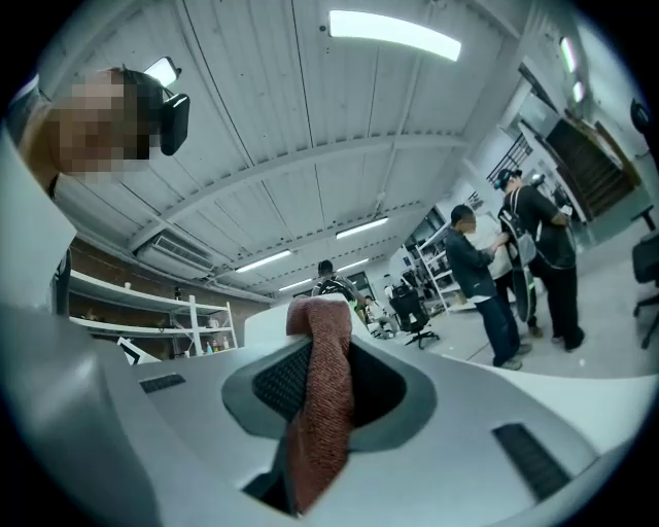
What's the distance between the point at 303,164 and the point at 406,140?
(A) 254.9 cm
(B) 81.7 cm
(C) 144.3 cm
C
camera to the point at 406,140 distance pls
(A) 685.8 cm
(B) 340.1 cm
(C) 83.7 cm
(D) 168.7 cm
D
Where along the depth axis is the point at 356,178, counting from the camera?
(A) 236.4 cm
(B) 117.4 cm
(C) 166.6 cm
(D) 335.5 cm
A
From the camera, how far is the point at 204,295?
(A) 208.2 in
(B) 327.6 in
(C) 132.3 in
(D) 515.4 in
C
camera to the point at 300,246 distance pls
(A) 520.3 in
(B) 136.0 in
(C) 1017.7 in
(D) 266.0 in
B
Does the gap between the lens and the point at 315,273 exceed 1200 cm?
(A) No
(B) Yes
A
